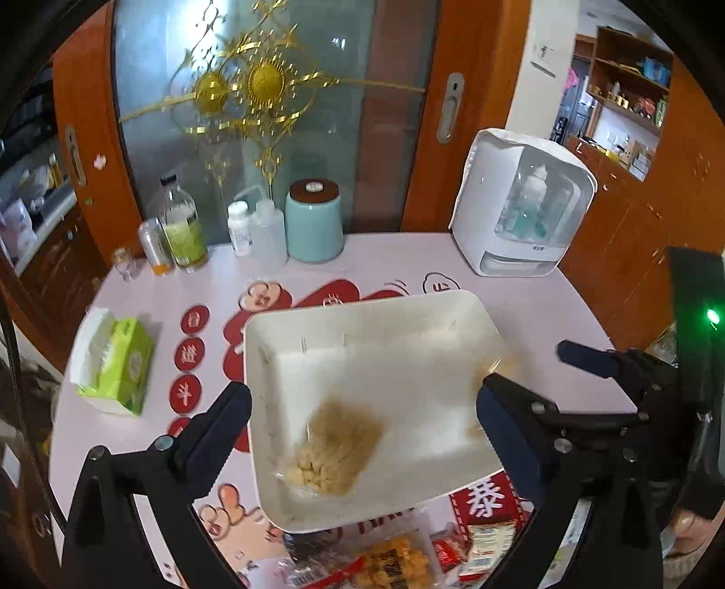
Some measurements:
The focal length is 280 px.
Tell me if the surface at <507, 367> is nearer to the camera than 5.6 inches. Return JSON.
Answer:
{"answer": false}
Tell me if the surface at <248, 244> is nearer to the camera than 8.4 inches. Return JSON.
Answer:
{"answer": false}
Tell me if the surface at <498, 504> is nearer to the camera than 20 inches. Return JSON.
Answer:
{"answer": true}
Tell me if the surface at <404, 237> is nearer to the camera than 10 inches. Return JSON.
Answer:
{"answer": false}
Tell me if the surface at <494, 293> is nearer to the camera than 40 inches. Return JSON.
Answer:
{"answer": true}
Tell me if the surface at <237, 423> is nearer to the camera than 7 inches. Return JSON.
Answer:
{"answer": true}
